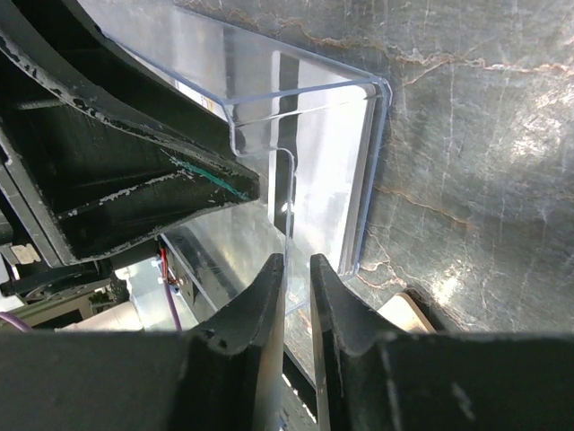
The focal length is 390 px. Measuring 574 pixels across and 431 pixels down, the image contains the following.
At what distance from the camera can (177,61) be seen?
0.266 meters

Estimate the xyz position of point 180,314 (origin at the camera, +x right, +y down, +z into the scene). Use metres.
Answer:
(-0.138, 0.130, 0.511)

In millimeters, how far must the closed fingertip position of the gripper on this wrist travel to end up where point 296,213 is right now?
55

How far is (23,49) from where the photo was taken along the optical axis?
4.22 inches

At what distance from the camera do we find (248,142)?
0.201m

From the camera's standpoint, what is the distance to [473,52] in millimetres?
105

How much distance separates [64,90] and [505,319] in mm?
154

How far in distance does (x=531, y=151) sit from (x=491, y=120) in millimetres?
14

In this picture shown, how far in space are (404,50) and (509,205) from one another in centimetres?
5.8

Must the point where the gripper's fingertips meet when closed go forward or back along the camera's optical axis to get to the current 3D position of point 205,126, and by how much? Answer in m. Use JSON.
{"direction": "forward", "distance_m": 0.041}

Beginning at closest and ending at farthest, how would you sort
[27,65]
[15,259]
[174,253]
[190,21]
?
[27,65], [15,259], [190,21], [174,253]

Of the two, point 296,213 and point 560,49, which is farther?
point 296,213

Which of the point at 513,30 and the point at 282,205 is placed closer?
the point at 513,30

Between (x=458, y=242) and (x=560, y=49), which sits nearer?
(x=560, y=49)

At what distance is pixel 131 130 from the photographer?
134 mm

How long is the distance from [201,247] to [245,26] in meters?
0.223

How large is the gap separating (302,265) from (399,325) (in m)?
0.070

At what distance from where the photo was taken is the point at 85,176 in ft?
0.478

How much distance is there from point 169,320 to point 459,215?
1.857 feet

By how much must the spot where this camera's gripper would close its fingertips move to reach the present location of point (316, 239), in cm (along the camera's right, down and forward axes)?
(1.0, -0.6, 4.3)

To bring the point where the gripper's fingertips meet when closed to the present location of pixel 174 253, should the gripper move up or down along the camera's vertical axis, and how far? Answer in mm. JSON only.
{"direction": "down", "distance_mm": 24}

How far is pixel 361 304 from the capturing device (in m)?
0.094

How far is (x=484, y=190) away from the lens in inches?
4.49

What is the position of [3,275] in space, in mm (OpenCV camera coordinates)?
(-249, 52, 347)

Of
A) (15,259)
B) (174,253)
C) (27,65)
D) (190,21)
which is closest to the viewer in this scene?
(27,65)

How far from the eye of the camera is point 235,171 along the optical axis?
164mm

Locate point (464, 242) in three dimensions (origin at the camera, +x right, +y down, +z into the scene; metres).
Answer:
(0.059, 0.009, 0.126)
